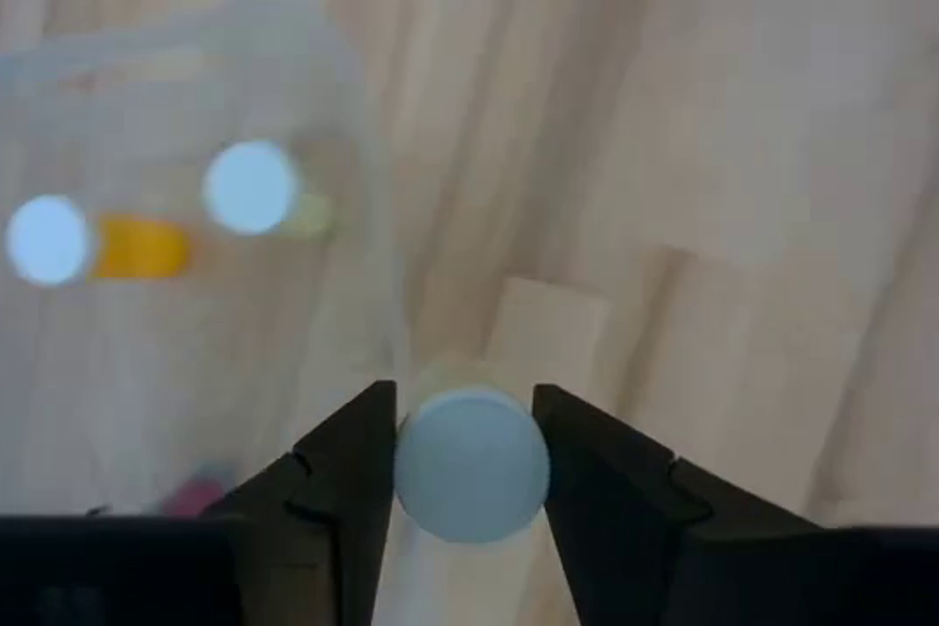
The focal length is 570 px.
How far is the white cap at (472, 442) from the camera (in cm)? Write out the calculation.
Real span ≈ 2.6 cm
Edge pixels: (472, 387), (472, 543)
Span in the image = 543 - 387 = 156 px
Distance from the camera = focal length × real span / span in the image = 570 × 2.6 / 156 = 9.5 cm
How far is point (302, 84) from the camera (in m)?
0.223
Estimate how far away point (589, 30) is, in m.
0.213
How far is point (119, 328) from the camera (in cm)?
23.6
